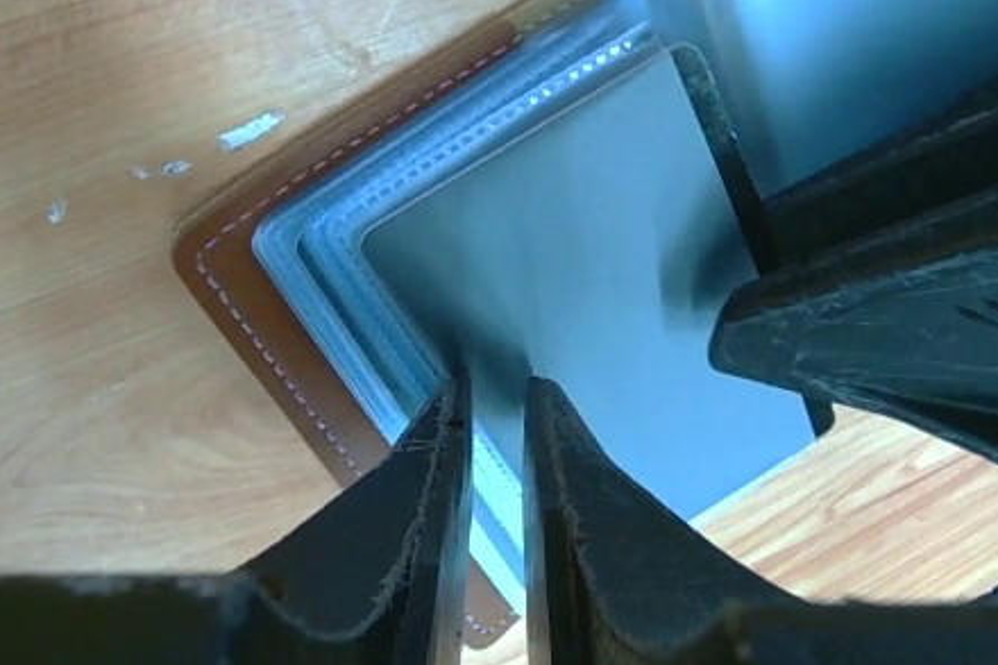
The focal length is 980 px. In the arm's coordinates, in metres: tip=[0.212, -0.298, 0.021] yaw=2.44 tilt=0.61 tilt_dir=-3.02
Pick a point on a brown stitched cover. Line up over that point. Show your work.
Brown stitched cover: at (316, 400)
Spot straight below the gripper: (455, 347)
Offset right in the picture ≈ -0.025 m
Offset up in the picture ≈ -0.001 m
Picture right, in the arm's axes = (cos(yaw), sin(yaw)) = (cos(2.44), sin(2.44)) = (-0.764, 0.645)
Picture up, in the arm's axes = (-sin(yaw), cos(yaw)) = (-0.645, -0.764)
Move = offset right × picture right + offset up × picture up = -0.025 × (-0.764, 0.645) + (-0.001) × (-0.645, -0.764) = (0.020, -0.015) m
Goal = tip + move = (0.212, -0.298) + (0.020, -0.015) = (0.232, -0.313) m
Length of the move = √(0.020² + (-0.015)²) = 0.025 m
Lined up before the move (within 0.02 m)? 0.025 ≥ 0.02, so no
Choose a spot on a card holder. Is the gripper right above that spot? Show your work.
Card holder: at (309, 314)
Spot straight below the gripper: (455, 347)
Offset right in the picture ≈ -0.026 m
Offset up in the picture ≈ 0.015 m
Picture right, in the arm's axes = (cos(yaw), sin(yaw)) = (cos(2.44), sin(2.44)) = (-0.764, 0.645)
Picture up, in the arm's axes = (-sin(yaw), cos(yaw)) = (-0.645, -0.764)
Move = offset right × picture right + offset up × picture up = -0.026 × (-0.764, 0.645) + 0.015 × (-0.645, -0.764) = (0.010, -0.028) m
Goal = tip + move = (0.212, -0.298) + (0.010, -0.028) = (0.222, -0.326) m
Length of the move = √(0.010² + (-0.028)²) = 0.030 m
Lined up (within 0.02 m)? 0.030 ≥ 0.02, so no
